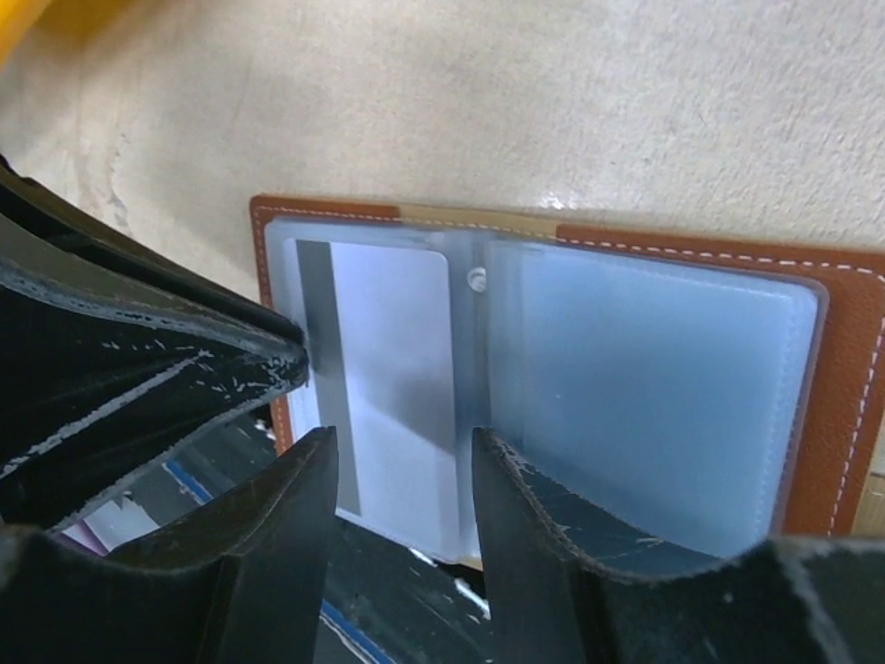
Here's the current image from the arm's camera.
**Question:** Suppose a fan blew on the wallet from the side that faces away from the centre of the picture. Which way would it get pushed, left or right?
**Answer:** Left.

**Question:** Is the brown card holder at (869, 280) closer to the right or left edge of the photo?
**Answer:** Right.

